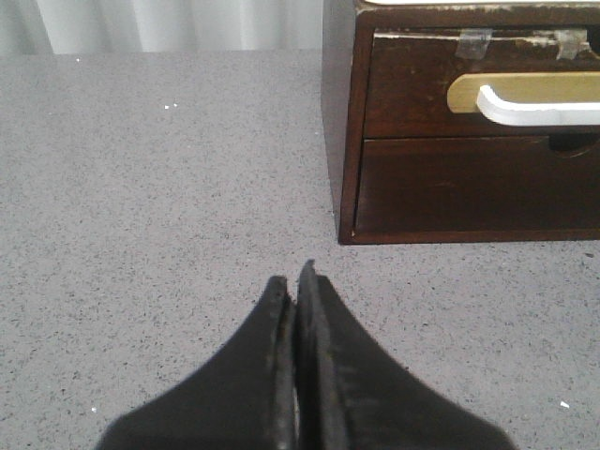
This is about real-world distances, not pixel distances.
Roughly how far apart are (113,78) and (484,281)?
1.916 ft

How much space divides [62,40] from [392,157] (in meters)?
0.64

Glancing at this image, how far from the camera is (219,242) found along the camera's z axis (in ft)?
1.40

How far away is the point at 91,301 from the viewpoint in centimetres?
37.6

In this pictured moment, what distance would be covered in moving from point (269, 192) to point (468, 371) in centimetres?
25.1

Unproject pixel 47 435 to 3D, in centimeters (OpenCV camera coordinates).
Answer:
(-16.3, 14.8, 29.6)

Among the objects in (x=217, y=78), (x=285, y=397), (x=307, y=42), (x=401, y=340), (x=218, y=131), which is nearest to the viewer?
(x=285, y=397)

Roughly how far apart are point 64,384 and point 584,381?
14.19 inches

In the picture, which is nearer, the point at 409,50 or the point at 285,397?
the point at 285,397

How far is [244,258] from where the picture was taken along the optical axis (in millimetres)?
410

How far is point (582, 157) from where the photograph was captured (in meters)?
0.36

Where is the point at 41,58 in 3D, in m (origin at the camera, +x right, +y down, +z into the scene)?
(-0.418, -0.235, 0.748)

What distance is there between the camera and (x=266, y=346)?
3.08 inches

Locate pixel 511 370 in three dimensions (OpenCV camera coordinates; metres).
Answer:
(0.148, 0.117, 0.326)

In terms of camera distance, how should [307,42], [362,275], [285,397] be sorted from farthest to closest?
[307,42] > [362,275] > [285,397]

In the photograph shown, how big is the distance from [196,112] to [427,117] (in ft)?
1.19

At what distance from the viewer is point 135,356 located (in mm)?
338

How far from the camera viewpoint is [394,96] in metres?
0.32

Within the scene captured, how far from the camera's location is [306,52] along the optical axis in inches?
29.50

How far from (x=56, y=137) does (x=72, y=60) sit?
23.9 cm

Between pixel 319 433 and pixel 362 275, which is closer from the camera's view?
pixel 319 433

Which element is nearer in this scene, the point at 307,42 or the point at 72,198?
the point at 72,198

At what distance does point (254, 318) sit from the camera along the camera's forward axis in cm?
9.2
